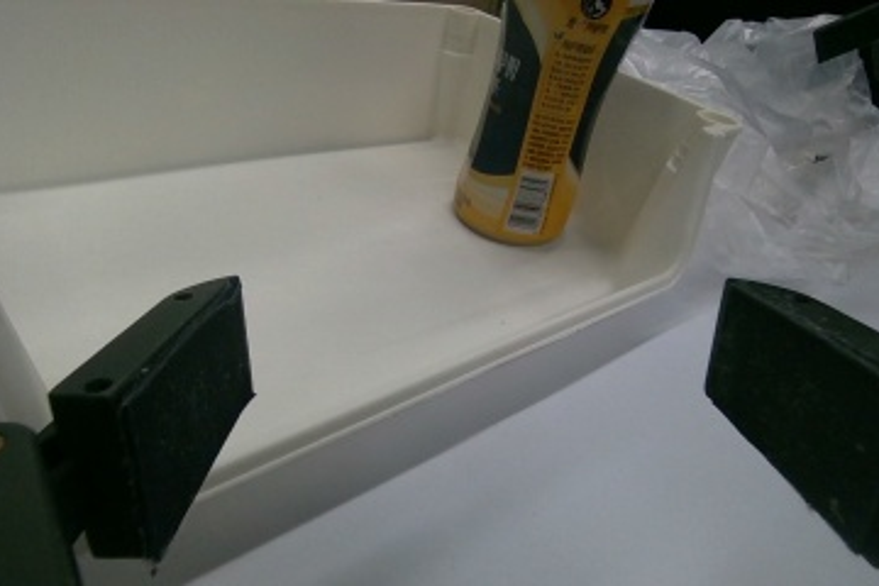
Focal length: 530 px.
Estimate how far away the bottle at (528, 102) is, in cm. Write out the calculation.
Physical size ≈ 5.0 cm
Opposite edges: (489, 87), (591, 127)
Size in pixels = √((591 - 489)² + (127 - 87)²) = 110 px
Distance = focal length · physical size / size in pixels = 530 · 5.0 / 110 = 24.1 cm
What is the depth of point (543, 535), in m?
0.154
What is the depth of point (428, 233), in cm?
26.6
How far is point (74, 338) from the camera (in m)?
0.182
